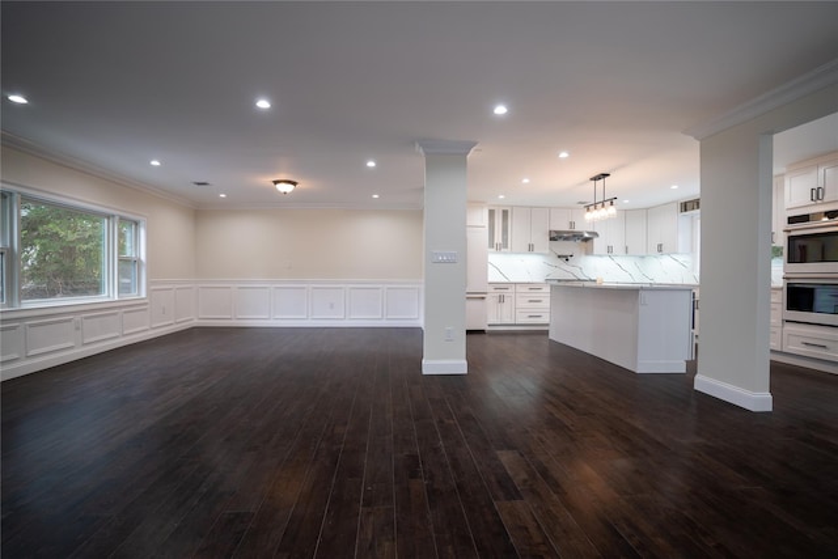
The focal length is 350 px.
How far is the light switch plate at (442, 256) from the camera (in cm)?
401.6
